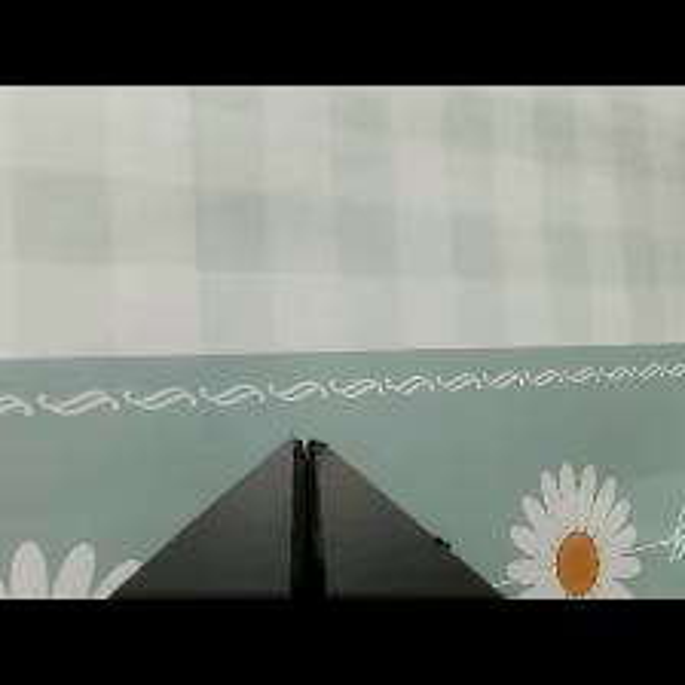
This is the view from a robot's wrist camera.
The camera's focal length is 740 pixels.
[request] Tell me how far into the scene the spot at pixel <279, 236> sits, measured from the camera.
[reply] 0.354 m.
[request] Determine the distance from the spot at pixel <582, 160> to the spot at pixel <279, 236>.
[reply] 0.240 m.
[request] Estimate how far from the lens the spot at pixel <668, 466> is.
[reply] 0.500 m.
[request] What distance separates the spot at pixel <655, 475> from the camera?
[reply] 0.492 m.
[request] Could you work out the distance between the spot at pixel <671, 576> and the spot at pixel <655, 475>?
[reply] 0.068 m.
